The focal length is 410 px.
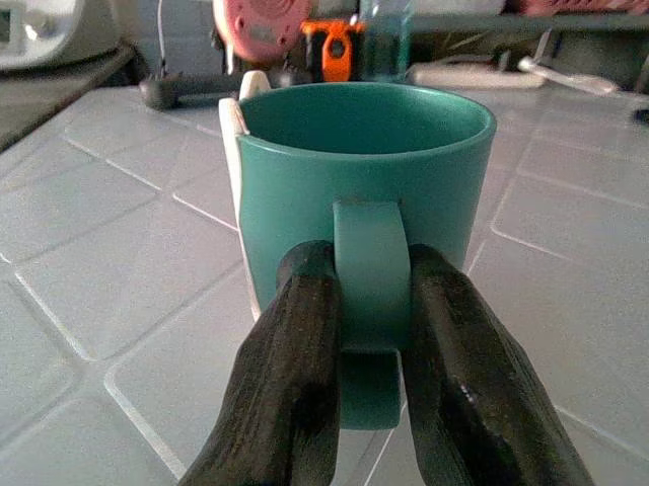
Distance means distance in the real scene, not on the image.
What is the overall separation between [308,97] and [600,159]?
31.2cm

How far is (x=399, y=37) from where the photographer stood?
0.545 meters

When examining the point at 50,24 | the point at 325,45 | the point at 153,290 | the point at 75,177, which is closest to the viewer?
the point at 153,290

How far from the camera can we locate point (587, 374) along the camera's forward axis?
0.524 ft

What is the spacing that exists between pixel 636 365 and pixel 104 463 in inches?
7.80

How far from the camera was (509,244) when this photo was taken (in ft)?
0.775

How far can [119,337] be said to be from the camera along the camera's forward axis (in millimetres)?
174

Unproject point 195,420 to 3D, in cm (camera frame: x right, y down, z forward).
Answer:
(-4.4, 6.3, 14.0)

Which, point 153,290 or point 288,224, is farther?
point 153,290

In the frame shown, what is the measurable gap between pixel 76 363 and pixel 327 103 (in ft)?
0.469

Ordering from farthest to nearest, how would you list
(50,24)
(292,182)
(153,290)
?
(50,24) > (153,290) > (292,182)

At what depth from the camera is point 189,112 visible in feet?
1.537

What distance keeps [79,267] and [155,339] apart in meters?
0.078

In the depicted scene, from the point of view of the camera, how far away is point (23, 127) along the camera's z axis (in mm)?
433

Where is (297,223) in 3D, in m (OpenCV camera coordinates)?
(-0.006, -0.003, 0.099)

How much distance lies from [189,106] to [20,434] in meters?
0.420

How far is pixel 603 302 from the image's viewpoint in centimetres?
19.5

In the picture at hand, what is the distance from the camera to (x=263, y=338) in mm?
65

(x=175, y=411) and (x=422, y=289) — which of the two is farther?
(x=175, y=411)

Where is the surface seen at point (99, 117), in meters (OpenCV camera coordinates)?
(-0.251, -0.134, 0.459)

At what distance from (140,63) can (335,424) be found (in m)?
0.986

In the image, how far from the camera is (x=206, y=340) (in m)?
0.172

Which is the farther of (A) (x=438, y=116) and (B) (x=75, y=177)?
(B) (x=75, y=177)
